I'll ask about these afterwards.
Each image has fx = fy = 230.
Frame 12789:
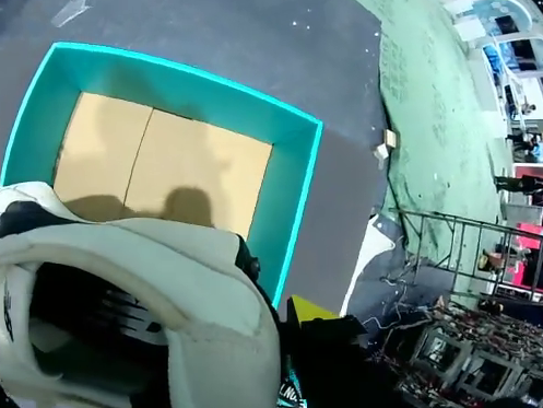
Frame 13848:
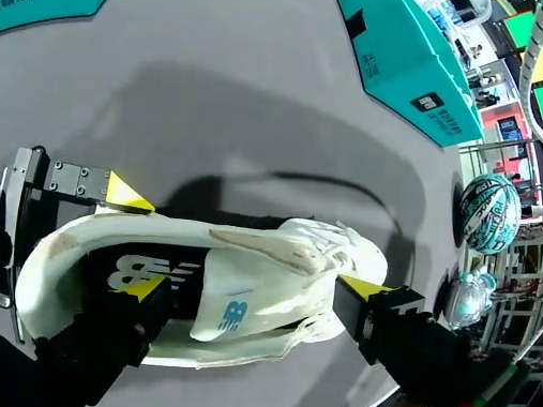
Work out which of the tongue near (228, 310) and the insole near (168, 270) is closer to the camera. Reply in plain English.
I'd say the tongue.
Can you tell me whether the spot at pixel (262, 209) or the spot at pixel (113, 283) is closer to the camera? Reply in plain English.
The spot at pixel (113, 283) is nearer.
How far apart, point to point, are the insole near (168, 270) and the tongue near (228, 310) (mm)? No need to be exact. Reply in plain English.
Looks like 56 mm.
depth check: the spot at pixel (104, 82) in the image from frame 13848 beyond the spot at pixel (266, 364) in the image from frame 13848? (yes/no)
No
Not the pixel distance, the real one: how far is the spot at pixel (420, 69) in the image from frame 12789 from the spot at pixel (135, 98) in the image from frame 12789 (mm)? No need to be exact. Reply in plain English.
Best guess: 2790 mm.
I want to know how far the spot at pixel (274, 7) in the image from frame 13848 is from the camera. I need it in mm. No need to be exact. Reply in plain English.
246 mm or so.
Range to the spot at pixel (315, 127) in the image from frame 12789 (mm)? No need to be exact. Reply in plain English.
Depth: 276 mm.
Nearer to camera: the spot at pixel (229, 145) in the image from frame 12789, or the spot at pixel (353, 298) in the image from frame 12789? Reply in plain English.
It looks like the spot at pixel (229, 145) in the image from frame 12789 is nearer.
